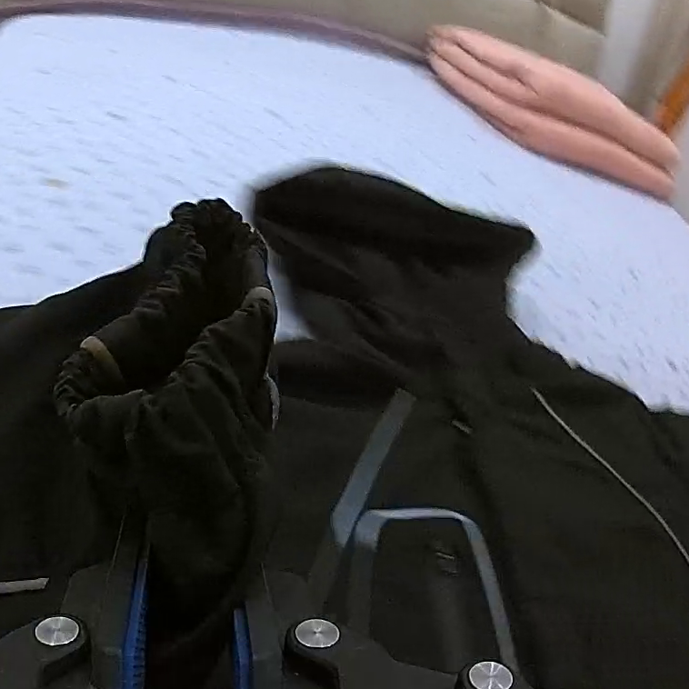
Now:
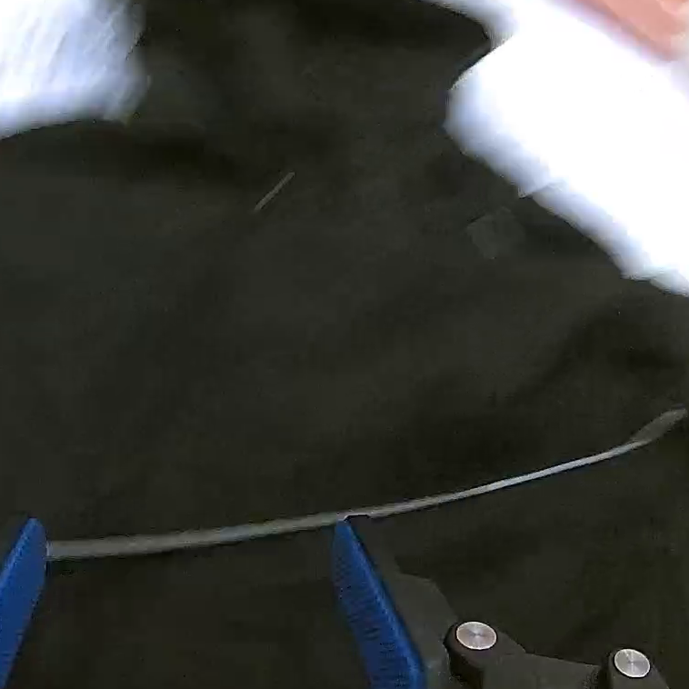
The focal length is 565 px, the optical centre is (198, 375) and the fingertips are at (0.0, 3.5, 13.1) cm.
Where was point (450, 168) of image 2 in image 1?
[516, 355]
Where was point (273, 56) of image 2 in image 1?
[389, 283]
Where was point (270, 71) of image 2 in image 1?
[390, 296]
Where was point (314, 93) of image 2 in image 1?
[419, 317]
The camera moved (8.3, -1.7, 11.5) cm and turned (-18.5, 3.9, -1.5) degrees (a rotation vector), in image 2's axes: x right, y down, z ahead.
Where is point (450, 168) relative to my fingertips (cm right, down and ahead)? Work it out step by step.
In image 1: (516, 355)
Lens distortion: too large to triangulate
Estimated depth ~ 26.1 cm
Right of the camera ~ 13.2 cm
Down from the camera ~ -10.9 cm
Offset = (right, down, depth) - fingertips = (13.2, -10.9, 26.1) - (0.0, 3.5, 13.1) = (13.2, -14.4, 13.0) cm
Would closing now pinch that exact spot? no
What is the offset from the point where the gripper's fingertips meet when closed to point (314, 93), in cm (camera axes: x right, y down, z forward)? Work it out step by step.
In image 1: (419, 317)
Lens distortion: too large to triangulate
Estimated depth ~ 25.6 cm
Right of the camera ~ 5.8 cm
Down from the camera ~ -14.3 cm
Offset = (right, down, depth) - fingertips = (5.8, -14.3, 25.6) - (0.0, 3.5, 13.1) = (5.8, -17.8, 12.5) cm
Would closing now pinch that exact spot? no
